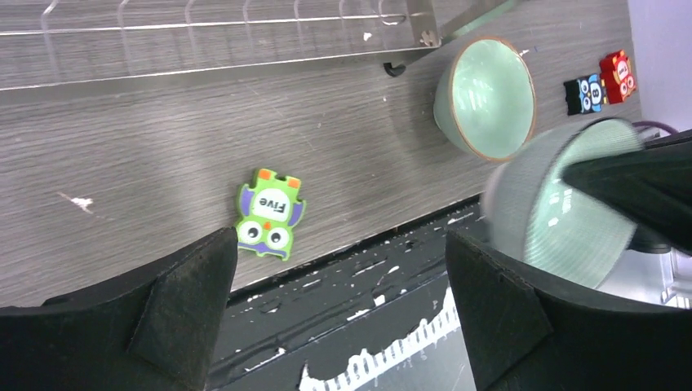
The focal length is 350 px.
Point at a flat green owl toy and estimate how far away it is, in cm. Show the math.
Position in the image: (270, 213)
Opposite edges: (255, 253), (279, 176)
Span in the image = √((279 - 255)² + (253 - 176)²) = 81 px
Physical span ≈ 6.4 cm
Distance = focal length × physical span / span in the image = 350 × 6.4 / 81 = 27.7 cm
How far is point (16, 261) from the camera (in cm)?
22.7
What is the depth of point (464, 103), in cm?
37.5
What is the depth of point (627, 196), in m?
0.21
